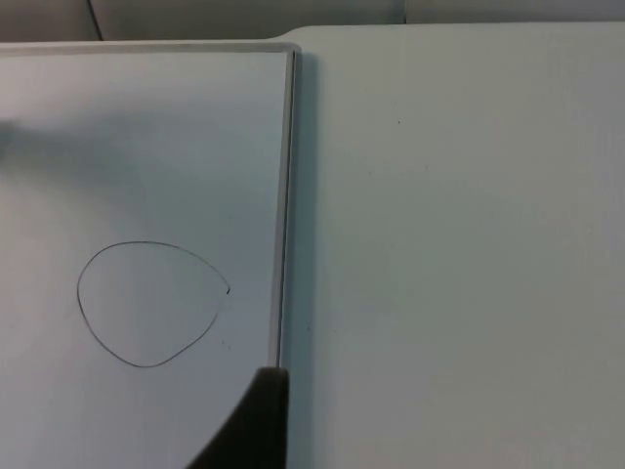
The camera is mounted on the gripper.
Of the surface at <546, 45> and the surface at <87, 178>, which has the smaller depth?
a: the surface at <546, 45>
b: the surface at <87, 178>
b: the surface at <87, 178>

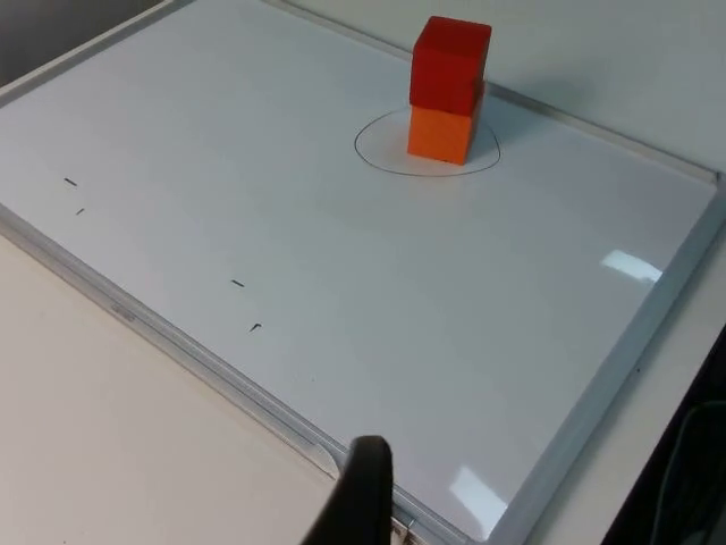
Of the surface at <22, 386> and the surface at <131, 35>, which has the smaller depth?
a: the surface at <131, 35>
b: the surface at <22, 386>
b: the surface at <22, 386>

